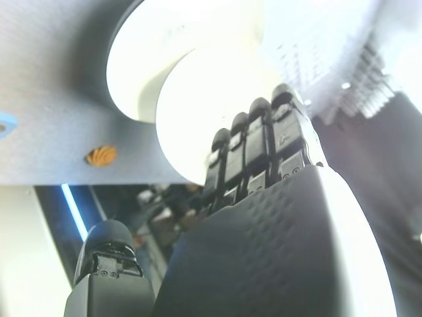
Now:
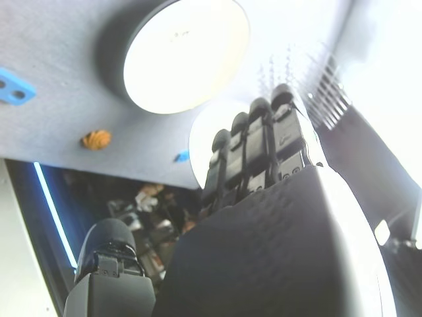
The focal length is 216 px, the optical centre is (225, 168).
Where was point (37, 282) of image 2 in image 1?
[66, 291]
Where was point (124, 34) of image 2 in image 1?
[103, 42]
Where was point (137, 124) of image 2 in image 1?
[144, 134]
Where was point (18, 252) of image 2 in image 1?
[47, 262]
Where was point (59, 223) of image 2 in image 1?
[85, 229]
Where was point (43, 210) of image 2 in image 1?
[69, 217]
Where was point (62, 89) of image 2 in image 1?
[47, 113]
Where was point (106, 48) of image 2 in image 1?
[86, 62]
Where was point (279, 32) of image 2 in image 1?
[304, 9]
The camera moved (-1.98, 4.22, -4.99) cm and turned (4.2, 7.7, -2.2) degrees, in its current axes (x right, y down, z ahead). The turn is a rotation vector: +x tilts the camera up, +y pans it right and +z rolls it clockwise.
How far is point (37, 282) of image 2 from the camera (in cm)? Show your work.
In image 1: (66, 291)
Lens distortion: small
Corrected for the turn = (66, 291) rotated by (-4.2, -7.7, 2.2) degrees = (0, 322)
Shift in y = 322 - 282 = 40 px
Pixels from centre = 322 - 168 = 154 px
Depth = (focal length * move down - pixels from centre * move ahead) / shift = (216 * 4.22 - 154 * (-4.99)) / 40 = (911.52 - (-768.46)) / 40 = 1679.98 / 40 = 42.0 cm
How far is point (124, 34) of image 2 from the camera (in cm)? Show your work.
In image 1: (103, 42)
Lens distortion: small
Corrected for the turn = (103, 42) rotated by (-4.2, -7.7, 2.2) degrees = (73, 47)
Shift in x = 73 - 124 = -51 px
Pixels from centre = 73 - 225 = -152 px
Depth = (focal length * move right - pixels from centre * move ahead) / shift = (216 * (-1.98) - (-152) * (-4.99)) / (-51) = (-427.68 - 758.48) / (-51) = -1186.16 / (-51) = 23.3 cm
